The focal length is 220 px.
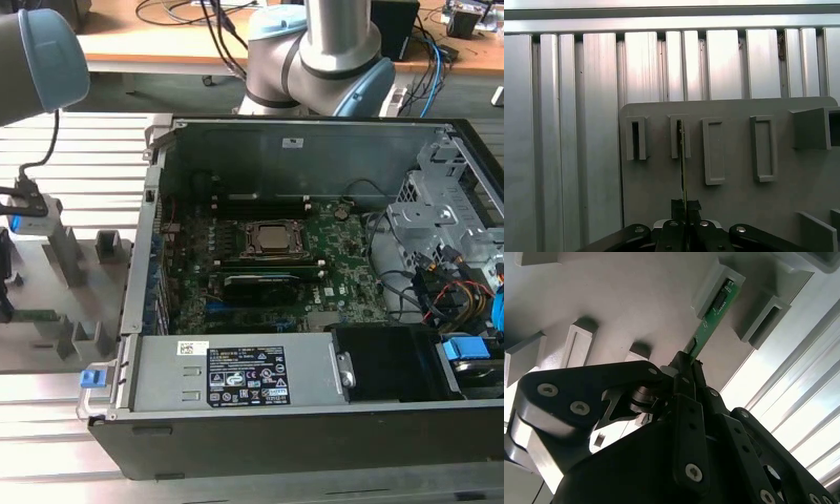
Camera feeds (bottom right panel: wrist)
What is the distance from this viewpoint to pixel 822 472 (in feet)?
0.870

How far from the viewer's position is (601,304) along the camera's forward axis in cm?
16.5

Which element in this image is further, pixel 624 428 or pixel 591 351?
pixel 624 428

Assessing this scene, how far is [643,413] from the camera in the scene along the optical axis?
0.117 metres

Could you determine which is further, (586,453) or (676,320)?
(676,320)

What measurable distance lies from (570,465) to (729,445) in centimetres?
5.8

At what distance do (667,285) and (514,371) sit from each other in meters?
0.131

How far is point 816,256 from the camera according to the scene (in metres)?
0.113

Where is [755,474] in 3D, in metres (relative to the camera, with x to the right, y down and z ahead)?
(0.029, 0.033, 0.075)

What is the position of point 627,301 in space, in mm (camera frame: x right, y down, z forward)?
(-33, -57, 163)

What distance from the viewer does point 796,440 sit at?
0.240 metres

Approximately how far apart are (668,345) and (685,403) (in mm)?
92

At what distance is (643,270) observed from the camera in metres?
0.152

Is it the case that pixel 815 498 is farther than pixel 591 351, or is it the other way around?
pixel 591 351

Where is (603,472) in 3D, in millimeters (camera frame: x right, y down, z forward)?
(-19, 26, 61)

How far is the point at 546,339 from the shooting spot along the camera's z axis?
182 millimetres

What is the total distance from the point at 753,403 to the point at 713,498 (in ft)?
0.537

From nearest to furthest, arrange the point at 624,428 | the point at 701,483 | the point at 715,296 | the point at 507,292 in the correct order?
1. the point at 701,483
2. the point at 715,296
3. the point at 507,292
4. the point at 624,428

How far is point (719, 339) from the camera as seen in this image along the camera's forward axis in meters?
0.176

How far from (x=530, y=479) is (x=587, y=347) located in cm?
165.9

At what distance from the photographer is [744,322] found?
15.9 centimetres

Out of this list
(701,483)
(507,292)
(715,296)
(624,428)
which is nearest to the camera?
(701,483)
